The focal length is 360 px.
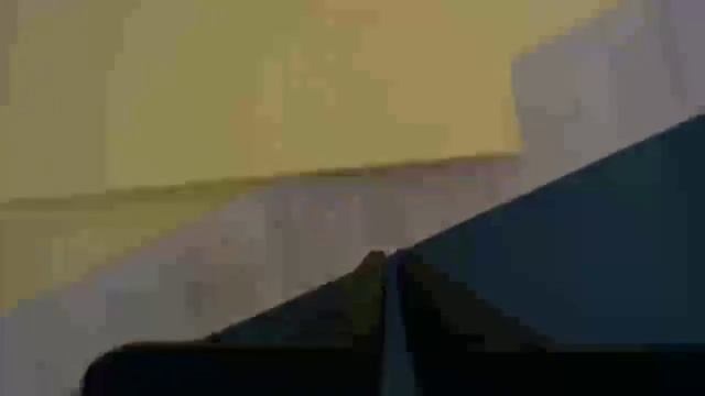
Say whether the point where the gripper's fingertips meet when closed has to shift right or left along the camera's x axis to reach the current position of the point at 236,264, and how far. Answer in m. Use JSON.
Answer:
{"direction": "left", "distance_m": 0.053}

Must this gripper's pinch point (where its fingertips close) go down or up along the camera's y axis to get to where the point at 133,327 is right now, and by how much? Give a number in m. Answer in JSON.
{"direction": "down", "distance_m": 0.028}

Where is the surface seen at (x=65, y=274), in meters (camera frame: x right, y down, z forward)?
(-0.101, 0.026, 0.123)

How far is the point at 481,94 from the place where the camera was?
13.0 cm

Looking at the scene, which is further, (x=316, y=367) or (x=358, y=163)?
(x=358, y=163)

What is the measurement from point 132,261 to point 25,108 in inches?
2.42

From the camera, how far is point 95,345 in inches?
4.99

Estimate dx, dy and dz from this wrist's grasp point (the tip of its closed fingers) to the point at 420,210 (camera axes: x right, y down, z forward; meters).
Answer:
(0.014, -0.014, 0.024)

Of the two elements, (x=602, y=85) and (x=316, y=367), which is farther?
(x=602, y=85)

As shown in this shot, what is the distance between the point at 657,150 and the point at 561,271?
0.061 metres

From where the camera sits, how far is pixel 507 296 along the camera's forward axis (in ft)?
0.456

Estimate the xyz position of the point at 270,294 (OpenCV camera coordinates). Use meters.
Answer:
(-0.031, 0.035, 0.131)

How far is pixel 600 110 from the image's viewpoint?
0.444ft

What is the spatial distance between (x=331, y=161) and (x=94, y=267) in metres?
0.091

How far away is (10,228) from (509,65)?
0.605 ft

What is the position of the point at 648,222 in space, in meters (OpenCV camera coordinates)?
(0.119, 0.009, 0.142)

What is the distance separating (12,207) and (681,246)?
0.251 metres

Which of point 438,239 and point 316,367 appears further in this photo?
point 438,239

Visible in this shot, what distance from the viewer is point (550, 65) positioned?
13.2 centimetres

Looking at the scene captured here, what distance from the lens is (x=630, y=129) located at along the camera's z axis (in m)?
0.137

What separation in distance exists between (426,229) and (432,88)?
0.169ft

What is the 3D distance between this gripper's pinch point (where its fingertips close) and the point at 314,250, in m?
0.033

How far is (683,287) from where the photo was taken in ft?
0.479

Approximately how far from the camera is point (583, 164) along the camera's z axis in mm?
137

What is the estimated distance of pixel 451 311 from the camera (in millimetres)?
65
